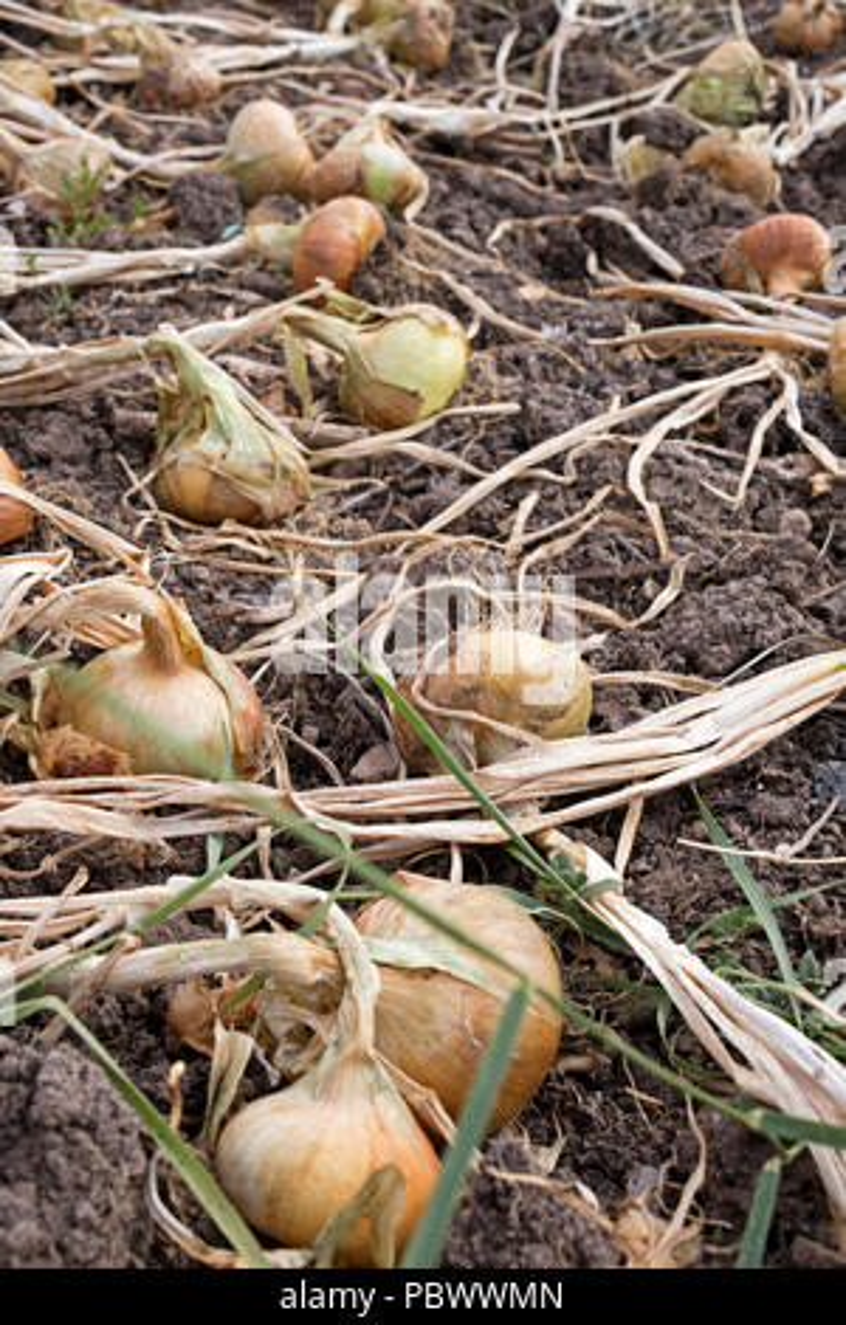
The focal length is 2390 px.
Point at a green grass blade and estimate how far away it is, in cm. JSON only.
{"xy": [466, 1140], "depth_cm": 68.9}
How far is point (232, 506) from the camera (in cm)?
114.8
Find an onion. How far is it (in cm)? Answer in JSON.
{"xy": [331, 1134], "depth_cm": 76.3}
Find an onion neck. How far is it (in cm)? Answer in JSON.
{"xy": [162, 638], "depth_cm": 93.5}
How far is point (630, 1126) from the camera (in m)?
0.848
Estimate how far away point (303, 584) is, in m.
1.107
